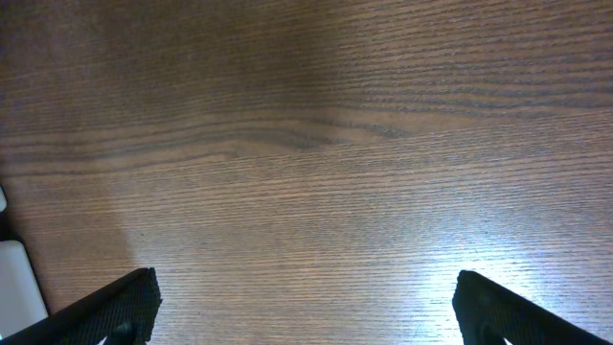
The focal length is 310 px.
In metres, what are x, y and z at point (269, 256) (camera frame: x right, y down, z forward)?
(-0.022, 0.054, 0.197)

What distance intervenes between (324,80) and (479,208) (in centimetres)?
11.3

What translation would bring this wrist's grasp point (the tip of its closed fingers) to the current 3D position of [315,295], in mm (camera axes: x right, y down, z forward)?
(8, 44, 102)

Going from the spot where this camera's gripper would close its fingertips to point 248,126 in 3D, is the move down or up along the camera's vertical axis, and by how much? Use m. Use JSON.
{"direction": "up", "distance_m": 0.062}

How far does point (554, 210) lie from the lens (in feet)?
0.549

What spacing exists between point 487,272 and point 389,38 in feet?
0.471

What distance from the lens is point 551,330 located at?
0.060 meters

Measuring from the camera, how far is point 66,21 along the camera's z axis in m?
0.194

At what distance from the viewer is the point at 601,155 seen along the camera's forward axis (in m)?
0.160

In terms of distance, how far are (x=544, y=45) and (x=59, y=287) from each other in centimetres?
34.5

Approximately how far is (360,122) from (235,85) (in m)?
0.077

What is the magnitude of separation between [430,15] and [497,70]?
45 mm

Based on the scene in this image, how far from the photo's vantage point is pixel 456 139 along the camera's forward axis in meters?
0.170

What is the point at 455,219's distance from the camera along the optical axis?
176mm

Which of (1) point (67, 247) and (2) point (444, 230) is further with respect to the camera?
(1) point (67, 247)

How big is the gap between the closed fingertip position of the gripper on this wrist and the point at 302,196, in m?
0.095

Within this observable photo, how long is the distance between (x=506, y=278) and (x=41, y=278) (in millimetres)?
315

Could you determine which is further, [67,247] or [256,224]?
[67,247]

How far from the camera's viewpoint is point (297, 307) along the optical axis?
0.200m

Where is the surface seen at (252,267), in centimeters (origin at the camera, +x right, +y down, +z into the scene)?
(-3.3, 6.2, 20.1)

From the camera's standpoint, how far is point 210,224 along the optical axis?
201mm

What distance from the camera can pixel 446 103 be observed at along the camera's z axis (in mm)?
168

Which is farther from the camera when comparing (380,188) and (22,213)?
(22,213)

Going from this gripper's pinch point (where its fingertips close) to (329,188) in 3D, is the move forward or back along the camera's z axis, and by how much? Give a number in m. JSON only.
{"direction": "forward", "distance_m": 0.090}

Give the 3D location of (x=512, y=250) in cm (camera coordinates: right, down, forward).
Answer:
(11.8, 4.5, 17.4)
